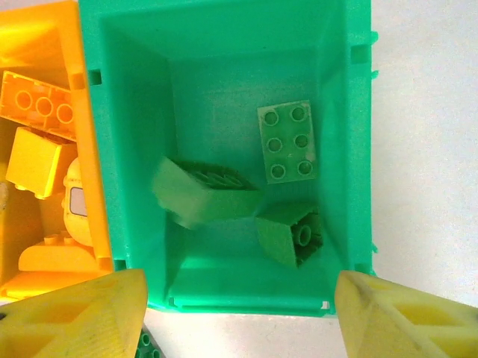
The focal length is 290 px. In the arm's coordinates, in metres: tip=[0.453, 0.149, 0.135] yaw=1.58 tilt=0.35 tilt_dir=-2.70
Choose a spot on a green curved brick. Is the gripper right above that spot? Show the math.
Green curved brick: at (202, 193)
Spot straight below the gripper: (265, 203)
Error right in the picture ≈ -0.024 m
Error up in the picture ≈ 0.020 m
Picture right, in the arm's axes = (cos(yaw), sin(yaw)) = (cos(1.58), sin(1.58)) = (-0.009, 1.000)
Picture up, in the arm's axes = (-sin(yaw), cos(yaw)) = (-1.000, -0.009)
Move = error right * picture right + error up * picture up = -0.024 * (-0.009, 1.000) + 0.020 * (-1.000, -0.009) = (-0.020, -0.024) m
New position = tip + move = (0.453, 0.149) + (-0.020, -0.024) = (0.433, 0.125) m
Length of the move = sqrt((-0.020)^2 + (-0.024)^2) = 0.031 m
Lined up (within 0.02 m)? 0.031 >= 0.02, so no
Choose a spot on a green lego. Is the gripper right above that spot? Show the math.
Green lego: at (284, 123)
Spot straight below the gripper: (265, 203)
Error right in the picture ≈ 0.012 m
Error up in the picture ≈ 0.054 m
Picture right, in the arm's axes = (cos(yaw), sin(yaw)) = (cos(1.58), sin(1.58)) = (-0.009, 1.000)
Picture up, in the arm's axes = (-sin(yaw), cos(yaw)) = (-1.000, -0.009)
Move = error right * picture right + error up * picture up = 0.012 * (-0.009, 1.000) + 0.054 * (-1.000, -0.009) = (-0.054, 0.012) m
New position = tip + move = (0.453, 0.149) + (-0.054, 0.012) = (0.399, 0.161) m
Length of the move = sqrt((-0.054)^2 + 0.012^2) = 0.055 m
Lined up (within 0.02 m)? 0.055 >= 0.02, so no
